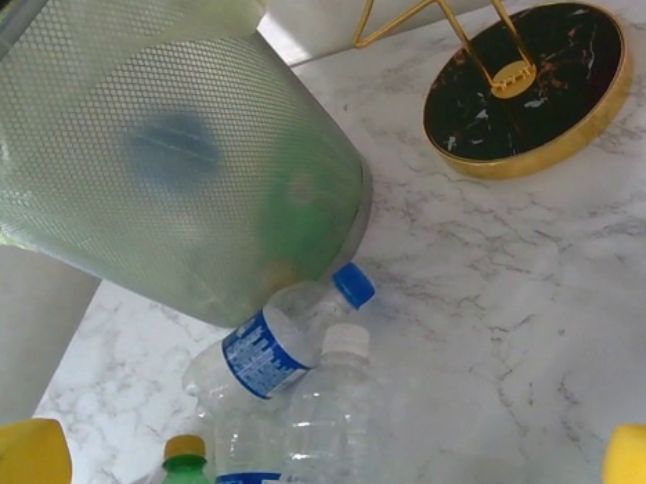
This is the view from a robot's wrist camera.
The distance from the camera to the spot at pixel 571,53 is 15 inches.
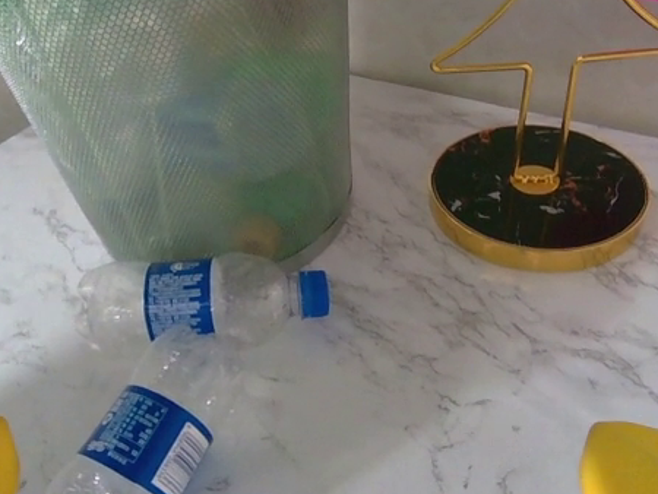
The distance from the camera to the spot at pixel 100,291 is 14 inches.
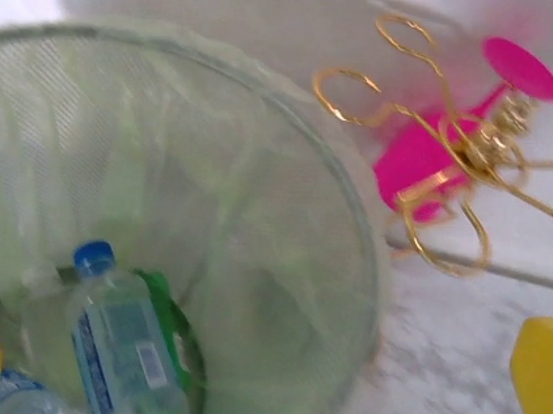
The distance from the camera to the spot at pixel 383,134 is 21 inches.
